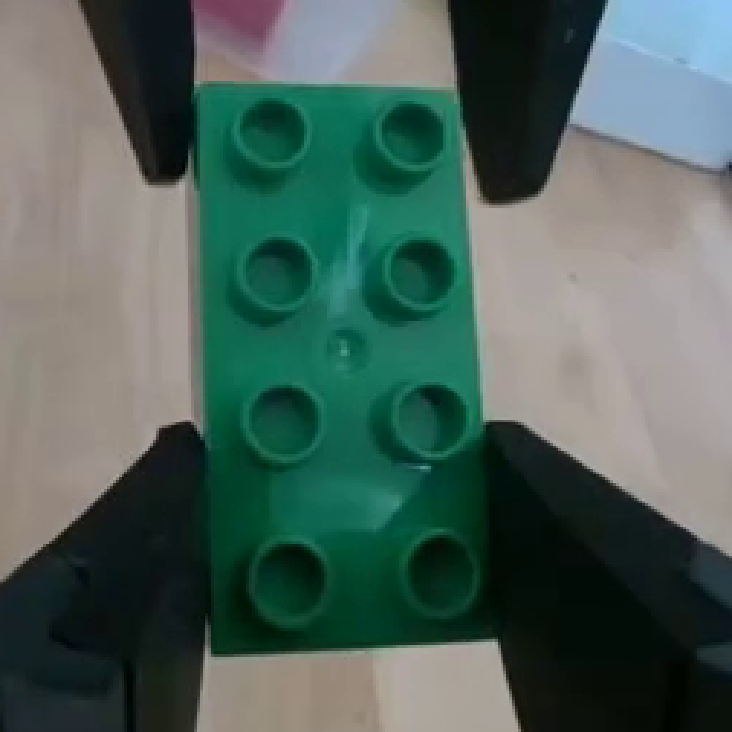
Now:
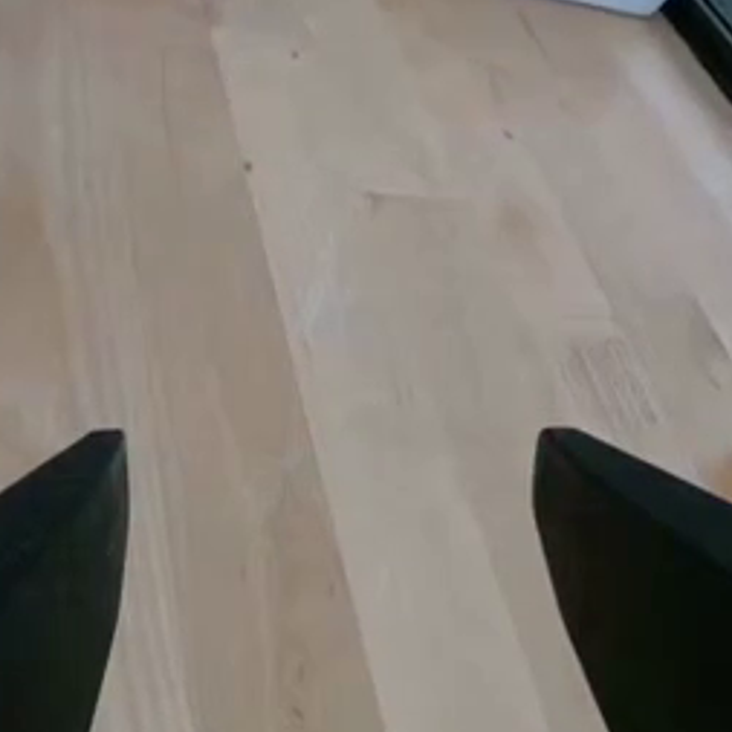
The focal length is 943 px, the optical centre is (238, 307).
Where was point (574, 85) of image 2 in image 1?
[640, 232]
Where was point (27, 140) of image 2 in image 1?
[115, 229]
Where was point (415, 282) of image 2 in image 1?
hidden
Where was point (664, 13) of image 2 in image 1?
out of view
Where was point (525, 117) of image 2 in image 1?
[590, 259]
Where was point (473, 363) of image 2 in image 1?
hidden
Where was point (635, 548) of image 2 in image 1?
on the gripper
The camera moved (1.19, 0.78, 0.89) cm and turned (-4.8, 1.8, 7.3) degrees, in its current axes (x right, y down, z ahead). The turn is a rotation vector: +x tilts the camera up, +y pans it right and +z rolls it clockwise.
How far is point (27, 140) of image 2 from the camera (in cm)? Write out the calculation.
Same point in image 1: (115, 229)
Lens distortion: small
Without the rotation = (115, 229) rotated by (4.8, -1.8, -7.3) degrees = (69, 167)
Disparity in x = 69 − 27 = 42 px
Pixels from centre = 69 − 238 = -169 px
Depth = (focal length × move right − pixels from centre × move ahead) ÷ disparity = (943 × 1.19 − (-169) × 0.89) ÷ 42 = (1122.17 − (-150.41)) ÷ 42 = 1272.58 ÷ 42 = 30.3 cm
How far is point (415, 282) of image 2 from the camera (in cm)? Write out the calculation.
Same point in image 1: hidden, so can't triangulate
Depth ≈ 31.5 cm
